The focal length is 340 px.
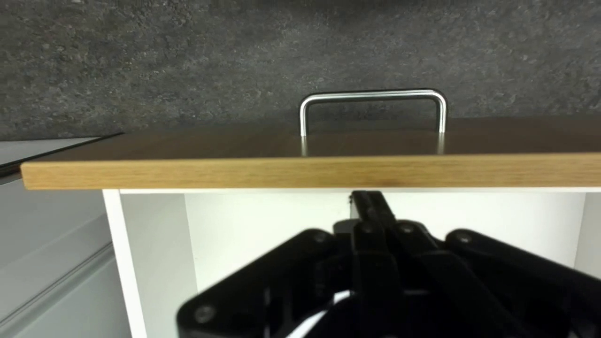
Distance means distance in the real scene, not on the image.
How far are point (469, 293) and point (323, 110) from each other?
3.100ft

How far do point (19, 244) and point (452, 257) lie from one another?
1.340 ft

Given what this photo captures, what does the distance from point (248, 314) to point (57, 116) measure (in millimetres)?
1352

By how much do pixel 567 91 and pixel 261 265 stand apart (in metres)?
1.101

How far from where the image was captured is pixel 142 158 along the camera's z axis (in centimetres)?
21.5

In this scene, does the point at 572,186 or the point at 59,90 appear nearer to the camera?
the point at 572,186

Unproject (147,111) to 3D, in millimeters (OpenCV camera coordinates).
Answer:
(-491, -186, 1098)

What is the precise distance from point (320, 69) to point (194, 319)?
3.167 feet

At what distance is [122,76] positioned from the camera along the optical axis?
1.084 meters

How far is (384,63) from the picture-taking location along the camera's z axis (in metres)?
0.960

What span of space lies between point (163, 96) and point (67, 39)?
0.349m

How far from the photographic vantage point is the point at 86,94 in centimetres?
111.7

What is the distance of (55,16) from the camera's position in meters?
1.068

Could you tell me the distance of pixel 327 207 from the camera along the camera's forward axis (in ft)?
1.083

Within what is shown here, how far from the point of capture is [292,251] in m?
0.112

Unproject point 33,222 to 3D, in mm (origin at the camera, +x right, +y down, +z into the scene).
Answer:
(-309, 61, 397)

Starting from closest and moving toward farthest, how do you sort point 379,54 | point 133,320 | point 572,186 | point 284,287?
point 284,287, point 572,186, point 133,320, point 379,54

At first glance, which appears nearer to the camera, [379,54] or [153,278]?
[153,278]

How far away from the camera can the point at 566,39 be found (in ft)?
2.893

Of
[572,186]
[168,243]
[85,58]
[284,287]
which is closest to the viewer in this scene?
[284,287]

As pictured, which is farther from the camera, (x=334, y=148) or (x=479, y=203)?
(x=479, y=203)

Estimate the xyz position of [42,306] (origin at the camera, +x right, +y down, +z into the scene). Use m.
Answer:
(-0.245, 0.130, 0.326)

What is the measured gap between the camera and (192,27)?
101.7cm
